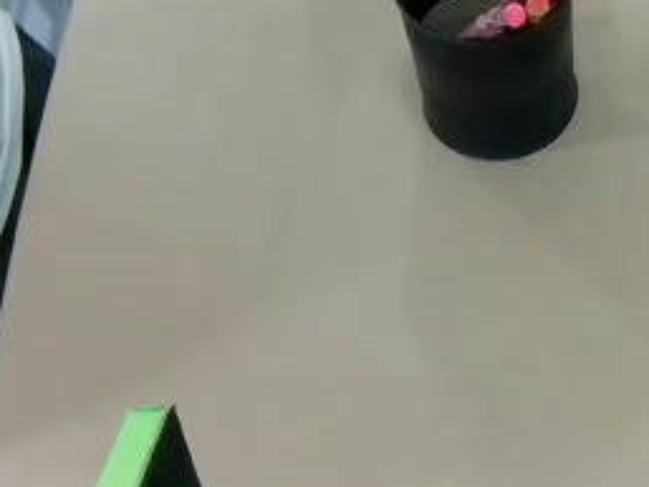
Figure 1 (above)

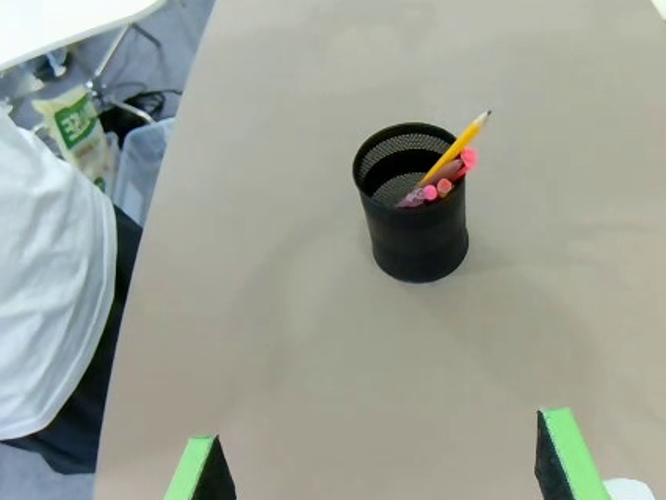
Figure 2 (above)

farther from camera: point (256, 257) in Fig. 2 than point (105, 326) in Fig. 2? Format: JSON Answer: {"value": false}
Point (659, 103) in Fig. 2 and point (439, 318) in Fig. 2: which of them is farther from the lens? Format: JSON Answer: {"value": "point (659, 103) in Fig. 2"}
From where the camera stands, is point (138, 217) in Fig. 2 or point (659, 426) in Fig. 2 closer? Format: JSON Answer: {"value": "point (659, 426) in Fig. 2"}
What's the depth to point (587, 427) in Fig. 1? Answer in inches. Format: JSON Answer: {"value_in": 15.3}
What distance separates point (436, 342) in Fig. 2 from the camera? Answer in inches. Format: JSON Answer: {"value_in": 16.8}
